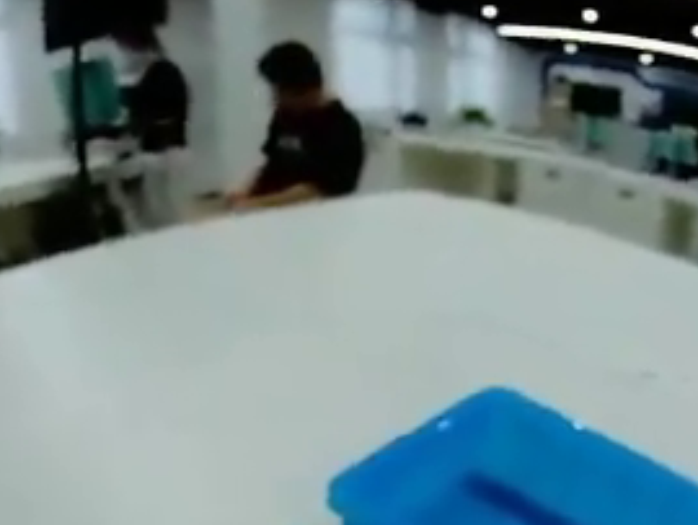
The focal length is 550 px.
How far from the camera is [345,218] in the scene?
0.895 m

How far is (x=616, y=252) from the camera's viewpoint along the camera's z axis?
0.809 metres

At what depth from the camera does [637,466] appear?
0.692 feet

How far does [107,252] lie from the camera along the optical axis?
2.307 ft

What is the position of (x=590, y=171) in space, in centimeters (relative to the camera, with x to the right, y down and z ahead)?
(111.8, -46.4, 236.3)

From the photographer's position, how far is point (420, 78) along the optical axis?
17.889 ft

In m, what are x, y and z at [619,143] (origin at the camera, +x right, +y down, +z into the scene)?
(2.420, -1.175, 4.454)

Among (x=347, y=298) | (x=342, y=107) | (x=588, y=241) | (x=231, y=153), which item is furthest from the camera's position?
(x=231, y=153)

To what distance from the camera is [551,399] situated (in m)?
0.364

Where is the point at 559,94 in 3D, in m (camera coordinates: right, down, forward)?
(1.946, -1.625, 4.668)

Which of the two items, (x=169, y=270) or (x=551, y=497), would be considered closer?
(x=551, y=497)

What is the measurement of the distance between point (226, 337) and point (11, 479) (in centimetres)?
21.8

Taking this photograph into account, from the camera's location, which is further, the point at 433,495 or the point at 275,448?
the point at 275,448

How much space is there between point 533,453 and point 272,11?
361.6cm

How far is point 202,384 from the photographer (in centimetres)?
36.2

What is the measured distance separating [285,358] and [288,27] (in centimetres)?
351.2

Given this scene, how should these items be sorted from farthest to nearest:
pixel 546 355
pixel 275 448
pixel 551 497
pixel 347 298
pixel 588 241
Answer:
pixel 588 241 → pixel 347 298 → pixel 546 355 → pixel 275 448 → pixel 551 497

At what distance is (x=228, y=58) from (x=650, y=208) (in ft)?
9.280

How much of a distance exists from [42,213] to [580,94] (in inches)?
170.35

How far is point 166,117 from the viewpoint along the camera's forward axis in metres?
2.258

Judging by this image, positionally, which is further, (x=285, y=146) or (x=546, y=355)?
(x=285, y=146)

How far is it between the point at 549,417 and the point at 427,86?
222.58 inches

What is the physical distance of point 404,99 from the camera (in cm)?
542.5
